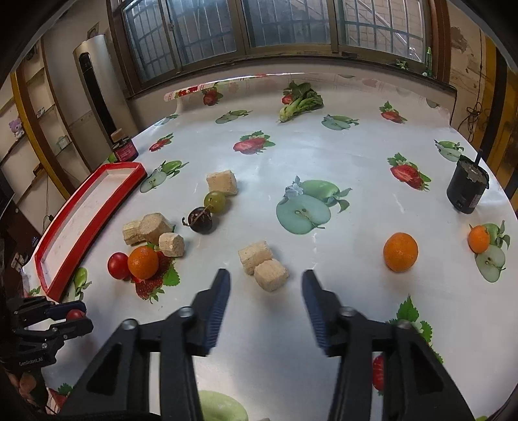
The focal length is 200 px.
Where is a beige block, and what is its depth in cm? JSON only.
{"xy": [256, 253], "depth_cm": 16.8}
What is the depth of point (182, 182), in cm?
29.0
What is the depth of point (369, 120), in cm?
36.2
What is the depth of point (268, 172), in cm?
27.3
